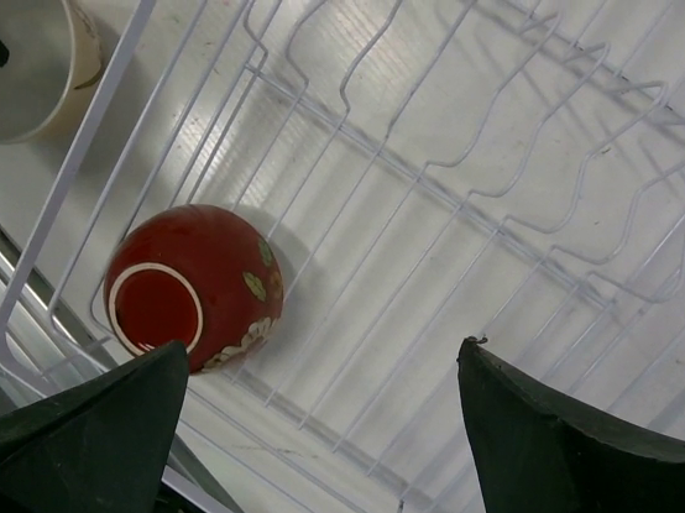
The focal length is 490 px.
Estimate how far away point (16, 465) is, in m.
0.073
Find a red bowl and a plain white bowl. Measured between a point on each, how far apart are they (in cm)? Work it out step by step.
Red bowl: pixel (194, 277), depth ≈ 27.0 cm
Plain white bowl: pixel (32, 98), depth ≈ 33.9 cm
Difference across the image ≈ 18.7 cm
Depth difference = 33.9 − 27.0 = 6.9 cm
Distance = √(difference across the image² + depth difference²) = √(18.7² + 6.9²) = 19.9 cm
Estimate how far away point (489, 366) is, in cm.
12.1
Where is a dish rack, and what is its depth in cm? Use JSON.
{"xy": [496, 169], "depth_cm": 31.4}
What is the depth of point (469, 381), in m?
0.137
